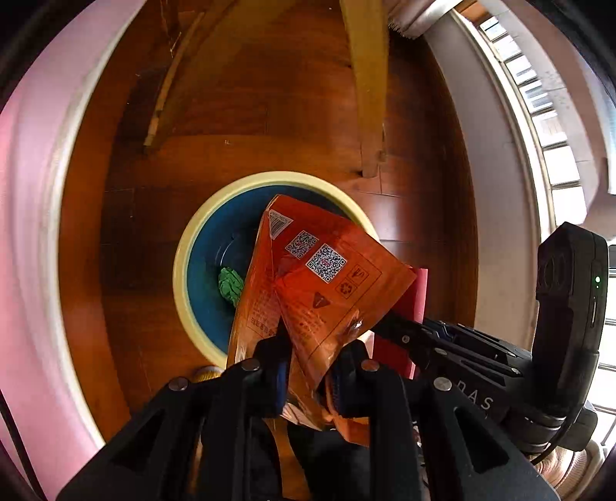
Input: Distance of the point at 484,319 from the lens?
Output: 21.5 in
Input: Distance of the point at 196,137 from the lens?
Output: 17.1 in
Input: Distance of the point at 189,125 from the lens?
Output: 16.8 in
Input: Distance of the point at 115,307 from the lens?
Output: 15.1 in
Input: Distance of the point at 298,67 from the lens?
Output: 19.8 in
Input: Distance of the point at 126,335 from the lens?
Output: 15.4 in
